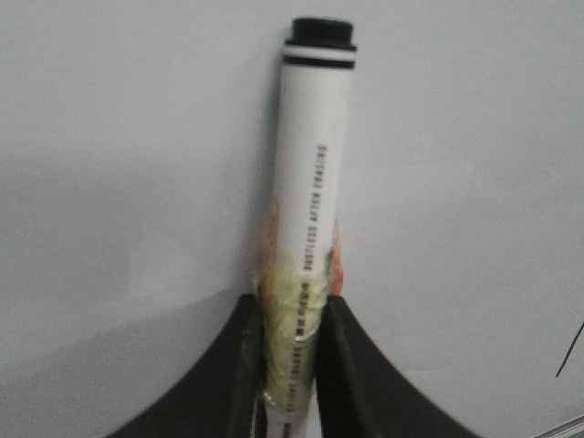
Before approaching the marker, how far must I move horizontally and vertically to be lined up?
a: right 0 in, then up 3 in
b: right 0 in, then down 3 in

a

